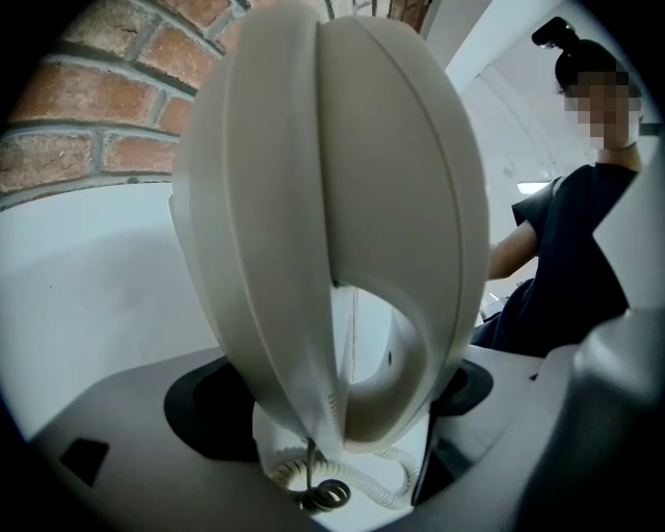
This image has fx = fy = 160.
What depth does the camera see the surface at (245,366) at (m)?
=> 0.054 m.
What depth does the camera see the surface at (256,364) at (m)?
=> 0.052 m.
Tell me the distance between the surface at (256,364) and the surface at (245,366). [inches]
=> 0.3 in.
